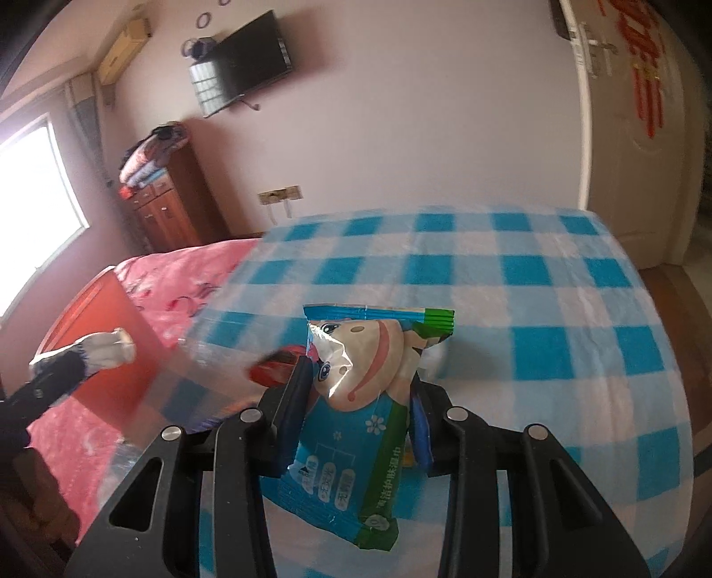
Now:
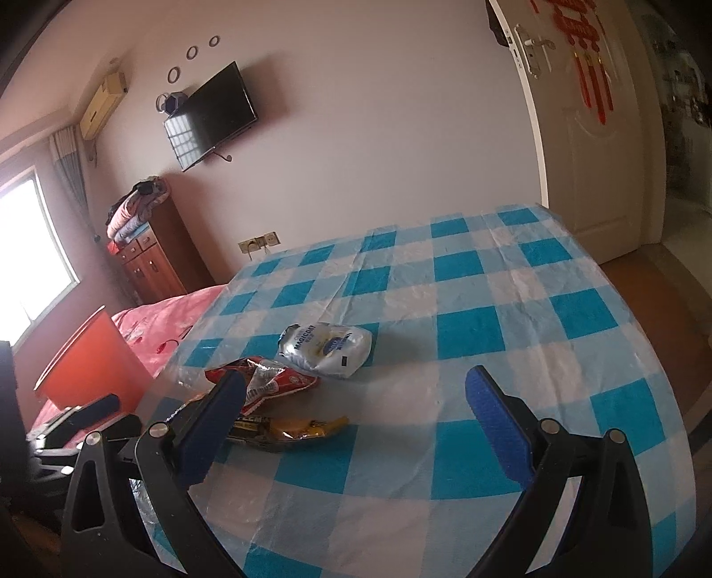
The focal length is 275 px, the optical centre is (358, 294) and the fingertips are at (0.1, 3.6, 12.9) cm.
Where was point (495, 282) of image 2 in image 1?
[562, 298]
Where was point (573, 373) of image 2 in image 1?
[627, 412]
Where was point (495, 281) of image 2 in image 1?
[563, 297]
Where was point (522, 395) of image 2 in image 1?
[586, 429]
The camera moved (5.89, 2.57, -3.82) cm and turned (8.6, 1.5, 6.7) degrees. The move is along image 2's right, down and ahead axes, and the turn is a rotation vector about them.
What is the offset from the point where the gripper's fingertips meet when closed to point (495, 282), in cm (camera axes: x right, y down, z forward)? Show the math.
Same point in image 1: (562, 298)
Lens distortion: too large to triangulate
Depth ≈ 26.1 cm
Right of the camera ≈ 14.2 cm
Down from the camera ≈ -1.3 cm
Offset = (right, down, depth) − fingertips = (14.2, -1.3, 26.1) − (0.1, 3.6, 12.9) = (14.1, -4.9, 13.2) cm
Would the fingertips close on that exact spot? no
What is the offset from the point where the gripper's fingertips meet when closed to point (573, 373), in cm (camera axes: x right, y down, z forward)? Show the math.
Same point in image 1: (627, 412)
Lens distortion: too large to triangulate
Depth ≈ 14.8 cm
Right of the camera ≈ 15.7 cm
Down from the camera ≈ 5.7 cm
Offset = (right, down, depth) − fingertips = (15.7, 5.7, 14.8) − (0.1, 3.6, 12.9) = (15.6, 2.1, 1.9) cm
Would the fingertips close on that exact spot? no
